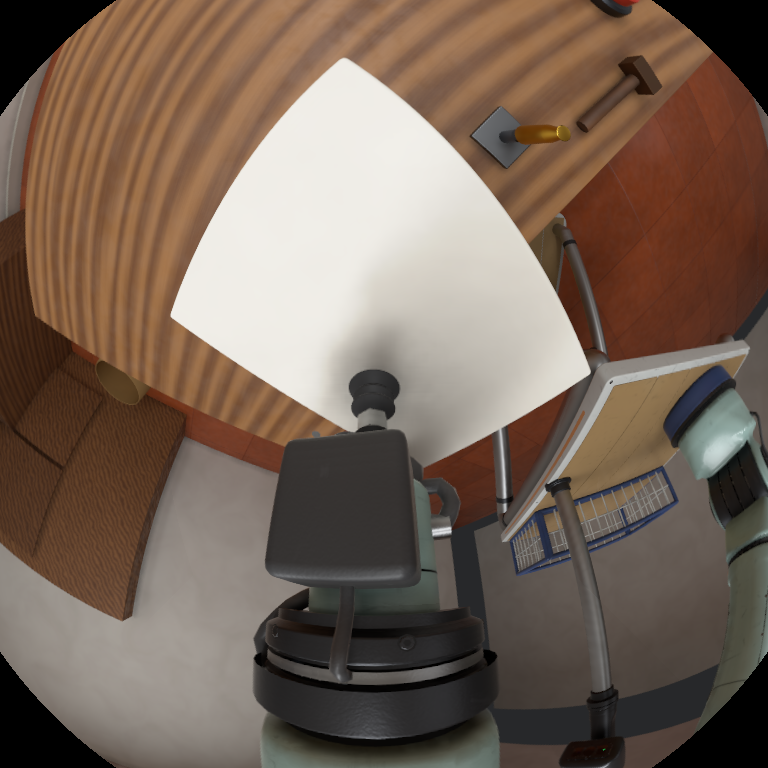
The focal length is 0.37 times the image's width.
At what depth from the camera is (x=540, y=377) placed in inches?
5.10

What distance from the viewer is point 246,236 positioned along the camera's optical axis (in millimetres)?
84

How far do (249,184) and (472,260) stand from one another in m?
0.083

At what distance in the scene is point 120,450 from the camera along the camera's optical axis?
1.253 meters

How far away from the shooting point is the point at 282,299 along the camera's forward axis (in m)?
0.103

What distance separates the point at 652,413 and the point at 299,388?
478 mm

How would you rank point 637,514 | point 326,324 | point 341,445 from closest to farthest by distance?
1. point 341,445
2. point 326,324
3. point 637,514

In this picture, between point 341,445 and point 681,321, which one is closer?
point 341,445

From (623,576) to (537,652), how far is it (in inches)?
56.60

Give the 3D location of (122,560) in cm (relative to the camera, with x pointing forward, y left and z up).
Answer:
(88.5, 150.6, -101.7)

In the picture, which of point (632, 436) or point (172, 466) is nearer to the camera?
point (632, 436)

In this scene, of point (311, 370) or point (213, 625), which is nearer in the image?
point (311, 370)

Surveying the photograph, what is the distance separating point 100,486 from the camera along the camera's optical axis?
40.50 inches

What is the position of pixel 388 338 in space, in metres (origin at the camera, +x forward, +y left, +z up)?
(0.116, -0.002, 0.019)

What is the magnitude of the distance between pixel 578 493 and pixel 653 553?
310.8cm

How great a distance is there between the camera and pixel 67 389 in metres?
1.092

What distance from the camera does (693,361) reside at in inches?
8.63

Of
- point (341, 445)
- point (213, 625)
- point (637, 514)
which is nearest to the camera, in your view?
point (341, 445)

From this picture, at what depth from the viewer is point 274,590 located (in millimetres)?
1635

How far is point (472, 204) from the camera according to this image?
78 millimetres

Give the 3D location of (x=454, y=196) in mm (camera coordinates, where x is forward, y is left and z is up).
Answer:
(76, -23, 61)

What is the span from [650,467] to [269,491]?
248.4 cm

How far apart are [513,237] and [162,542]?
2.367 m
